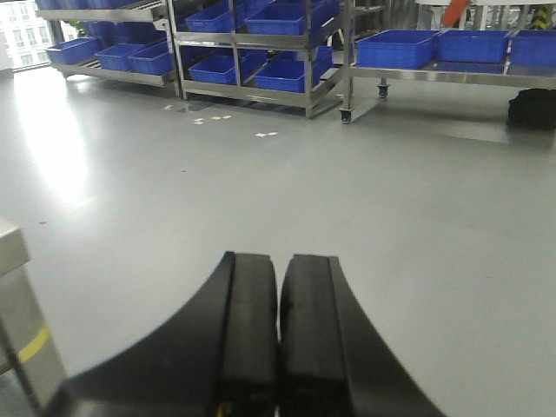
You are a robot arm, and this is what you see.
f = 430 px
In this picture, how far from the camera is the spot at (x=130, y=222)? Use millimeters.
I'd say 1921 mm.
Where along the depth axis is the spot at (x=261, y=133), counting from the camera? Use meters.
The spot at (x=261, y=133) sits about 2.861 m away.
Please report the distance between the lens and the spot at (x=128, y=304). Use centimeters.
Roughly 144.5 cm.
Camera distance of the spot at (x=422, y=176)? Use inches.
84.5 in from the camera.
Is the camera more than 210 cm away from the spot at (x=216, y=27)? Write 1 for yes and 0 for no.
1
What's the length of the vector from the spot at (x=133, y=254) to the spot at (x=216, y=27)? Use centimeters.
My estimate is 212.4 cm.
